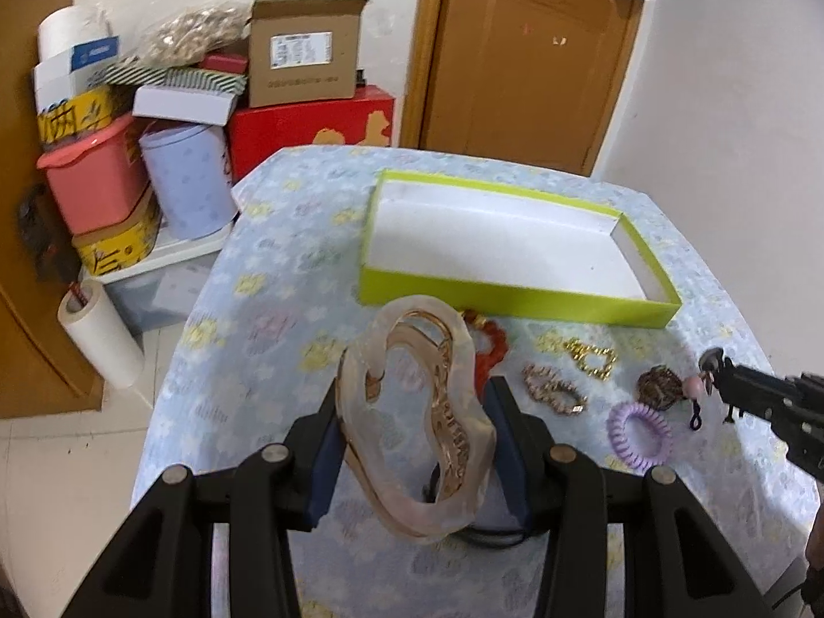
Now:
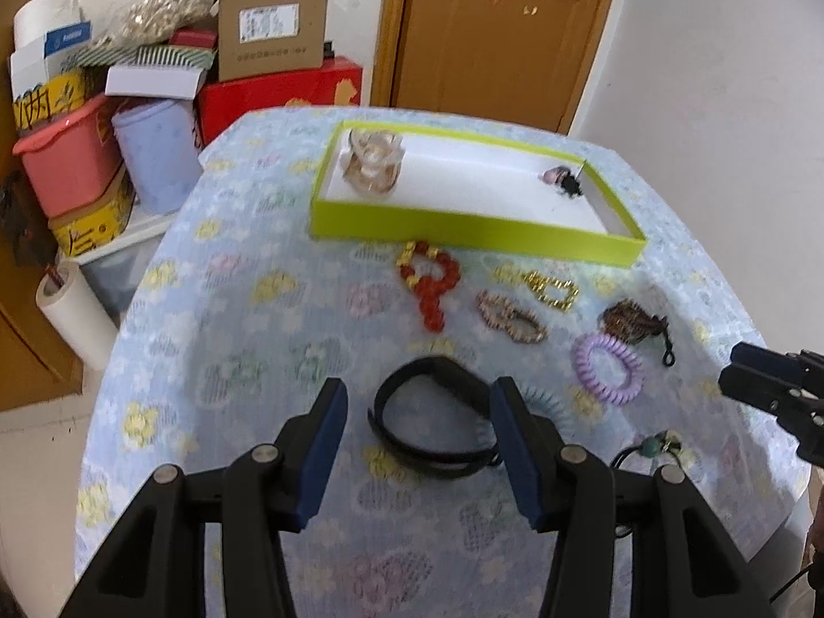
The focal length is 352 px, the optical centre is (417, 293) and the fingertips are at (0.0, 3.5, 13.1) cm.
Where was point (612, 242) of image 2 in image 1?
[649, 306]
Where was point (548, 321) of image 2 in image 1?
[589, 391]
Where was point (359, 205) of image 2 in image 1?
[407, 271]
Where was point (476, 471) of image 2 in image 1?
[519, 543]
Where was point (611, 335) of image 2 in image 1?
[645, 403]
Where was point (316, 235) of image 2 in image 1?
[364, 300]
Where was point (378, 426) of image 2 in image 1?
[431, 500]
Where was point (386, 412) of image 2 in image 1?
[438, 486]
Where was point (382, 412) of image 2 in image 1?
[435, 487]
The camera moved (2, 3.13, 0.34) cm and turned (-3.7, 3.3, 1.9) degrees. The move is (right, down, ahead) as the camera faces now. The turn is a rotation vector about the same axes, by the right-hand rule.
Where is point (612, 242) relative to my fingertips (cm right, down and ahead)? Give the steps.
Match in image 1: (649, 306)
Lens distortion: too large to triangulate
Depth: about 25.8 cm
Right of the camera: about 16.2 cm
Down from the camera: about -4.3 cm
From the fingertips = (right, down, depth) - fingertips = (16.2, -4.3, 25.8) - (0.0, 3.5, 13.1) = (16.2, -7.8, 12.7) cm
Between the fingers? no
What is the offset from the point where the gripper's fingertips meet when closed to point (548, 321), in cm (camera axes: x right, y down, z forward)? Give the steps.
Match in image 1: (589, 391)
Lens distortion: too large to triangulate
Depth: about 22.3 cm
Right of the camera: about 8.8 cm
Down from the camera: about 1.8 cm
From the fingertips = (right, down, depth) - fingertips = (8.8, 1.8, 22.3) - (0.0, 3.5, 13.1) = (8.8, -1.7, 9.2) cm
Between the fingers? no
